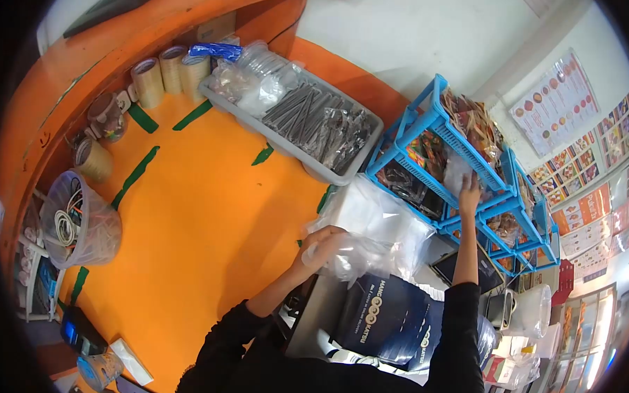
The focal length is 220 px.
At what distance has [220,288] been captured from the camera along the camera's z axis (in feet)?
1.302

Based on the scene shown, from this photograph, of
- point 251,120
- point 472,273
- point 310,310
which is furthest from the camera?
point 251,120

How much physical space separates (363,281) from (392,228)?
0.196 m

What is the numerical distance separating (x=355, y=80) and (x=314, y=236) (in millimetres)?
527

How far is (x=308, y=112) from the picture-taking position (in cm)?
53.0

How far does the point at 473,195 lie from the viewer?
38.1 cm

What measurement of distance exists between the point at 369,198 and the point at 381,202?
37mm

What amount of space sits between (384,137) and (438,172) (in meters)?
0.198

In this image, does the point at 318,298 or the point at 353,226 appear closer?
the point at 318,298

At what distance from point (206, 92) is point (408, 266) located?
72.6cm

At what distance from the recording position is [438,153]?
522mm

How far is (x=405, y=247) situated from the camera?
1.706 ft

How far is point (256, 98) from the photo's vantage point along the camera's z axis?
531 mm

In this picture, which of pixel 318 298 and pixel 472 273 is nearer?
pixel 472 273

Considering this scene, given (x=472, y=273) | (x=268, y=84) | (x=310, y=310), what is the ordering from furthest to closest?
(x=268, y=84) → (x=310, y=310) → (x=472, y=273)

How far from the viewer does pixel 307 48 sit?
1.945 ft

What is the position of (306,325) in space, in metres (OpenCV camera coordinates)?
(-0.021, 0.291, 0.422)

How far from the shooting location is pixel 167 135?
19.29 inches

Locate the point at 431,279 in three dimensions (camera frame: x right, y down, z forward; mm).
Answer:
(349, 253, 546)

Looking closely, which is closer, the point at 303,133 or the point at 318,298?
the point at 318,298

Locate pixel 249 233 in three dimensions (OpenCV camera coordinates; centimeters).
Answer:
(-14.4, 8.1, 45.8)

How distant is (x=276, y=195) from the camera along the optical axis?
528 mm

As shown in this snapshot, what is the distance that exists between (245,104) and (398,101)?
46.7 cm
